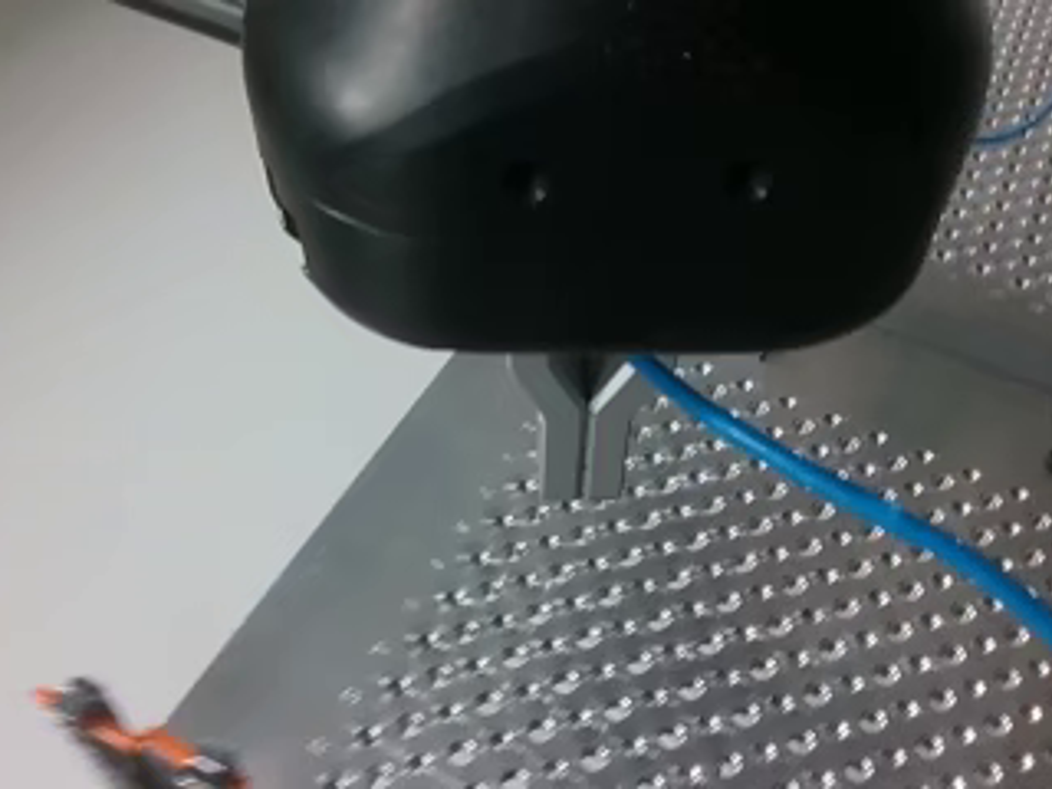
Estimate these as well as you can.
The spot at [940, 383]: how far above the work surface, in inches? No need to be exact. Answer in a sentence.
The spot at [940, 383] is 0in above the work surface.

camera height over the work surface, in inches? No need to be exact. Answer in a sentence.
The lens's height over the work surface is 13in.

